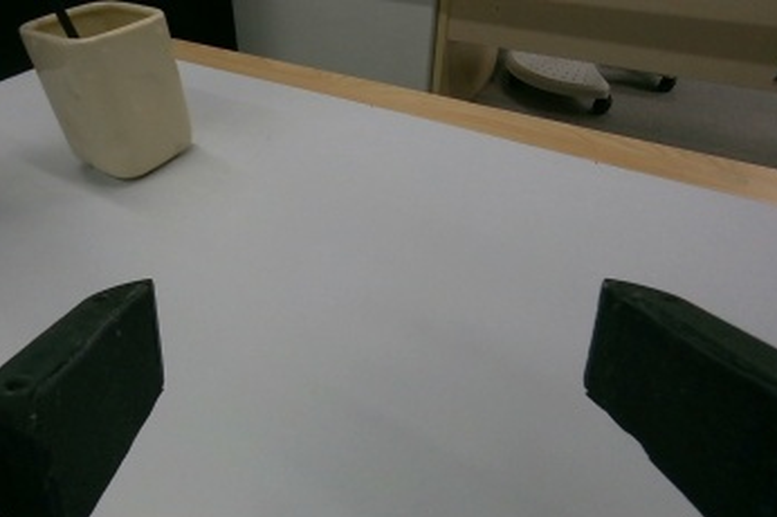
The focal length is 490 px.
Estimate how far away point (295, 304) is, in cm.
27.9
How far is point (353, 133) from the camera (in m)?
0.426
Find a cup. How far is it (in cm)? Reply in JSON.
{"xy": [108, 91], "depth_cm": 33.1}
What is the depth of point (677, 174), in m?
0.395
